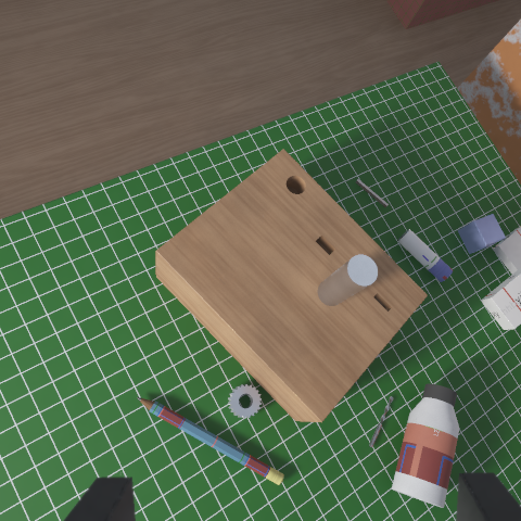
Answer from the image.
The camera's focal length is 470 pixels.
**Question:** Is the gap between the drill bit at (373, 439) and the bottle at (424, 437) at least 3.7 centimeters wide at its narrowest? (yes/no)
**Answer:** No.

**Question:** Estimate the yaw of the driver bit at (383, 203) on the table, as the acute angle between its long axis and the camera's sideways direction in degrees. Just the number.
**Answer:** 38

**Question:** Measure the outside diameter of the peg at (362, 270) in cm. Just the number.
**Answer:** 2.3

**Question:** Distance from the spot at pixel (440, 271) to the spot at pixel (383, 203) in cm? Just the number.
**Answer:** 9.6

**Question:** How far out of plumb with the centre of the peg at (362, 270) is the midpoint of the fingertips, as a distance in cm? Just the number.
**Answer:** 15.3

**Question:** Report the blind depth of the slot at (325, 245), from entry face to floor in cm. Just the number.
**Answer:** 1.2

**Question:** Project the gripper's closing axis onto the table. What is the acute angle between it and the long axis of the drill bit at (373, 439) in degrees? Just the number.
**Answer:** 60

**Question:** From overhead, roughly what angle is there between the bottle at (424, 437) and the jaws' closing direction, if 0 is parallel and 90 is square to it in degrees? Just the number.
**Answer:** 70

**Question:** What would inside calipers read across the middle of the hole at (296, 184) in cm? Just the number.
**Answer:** 1.8

